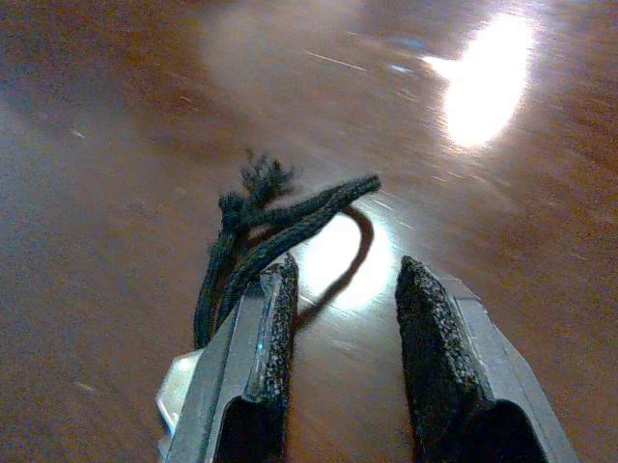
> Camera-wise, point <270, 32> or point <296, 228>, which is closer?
point <296, 228>
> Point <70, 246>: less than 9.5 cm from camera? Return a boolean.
false
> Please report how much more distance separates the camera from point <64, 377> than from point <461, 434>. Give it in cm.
2.8
